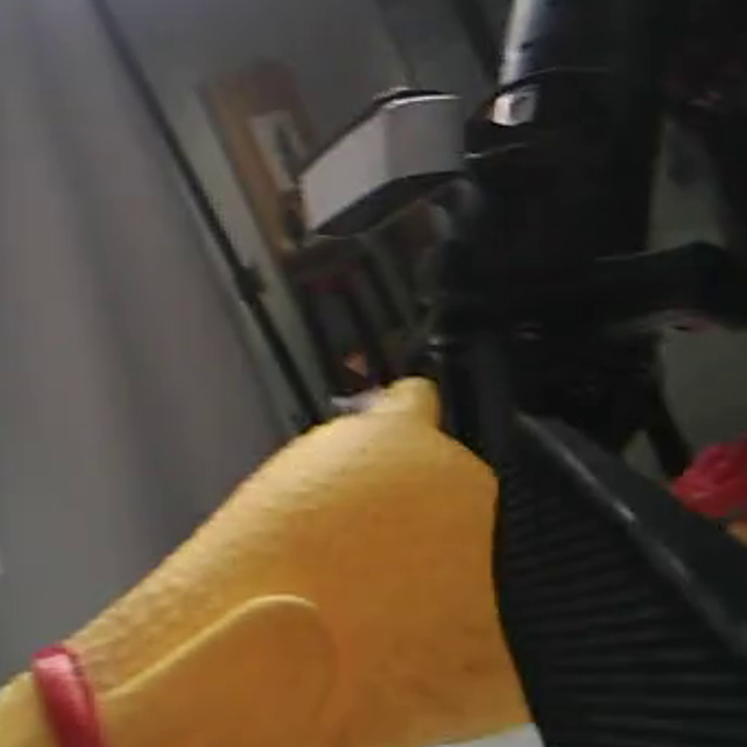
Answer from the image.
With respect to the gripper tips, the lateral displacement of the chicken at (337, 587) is 2.3 cm right.
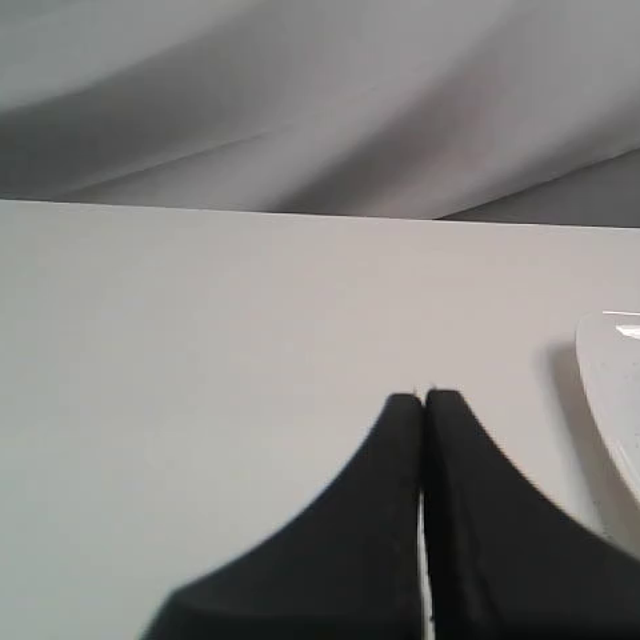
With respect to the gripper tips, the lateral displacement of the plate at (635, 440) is 12.6 cm right.
